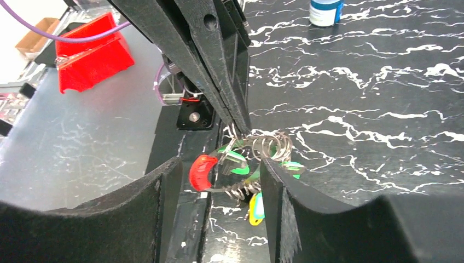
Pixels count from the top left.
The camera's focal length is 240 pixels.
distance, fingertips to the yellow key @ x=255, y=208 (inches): 7.1
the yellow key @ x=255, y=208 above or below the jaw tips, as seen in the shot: below
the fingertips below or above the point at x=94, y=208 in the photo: above
